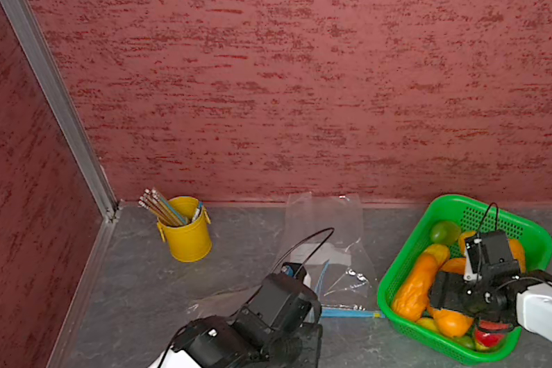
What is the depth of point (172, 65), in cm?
97.8
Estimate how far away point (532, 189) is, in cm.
122.0
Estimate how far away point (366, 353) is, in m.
0.98
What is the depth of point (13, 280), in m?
0.90
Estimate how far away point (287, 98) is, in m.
1.03
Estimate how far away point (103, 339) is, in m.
1.00
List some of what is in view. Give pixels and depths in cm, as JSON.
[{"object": "sticks in yellow cup", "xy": [150, 198], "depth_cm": 99.8}]
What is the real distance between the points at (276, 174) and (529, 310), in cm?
70.3
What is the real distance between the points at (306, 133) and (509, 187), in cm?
51.2
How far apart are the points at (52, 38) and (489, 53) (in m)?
0.82
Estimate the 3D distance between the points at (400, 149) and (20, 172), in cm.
75.7
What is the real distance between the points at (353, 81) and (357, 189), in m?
0.29
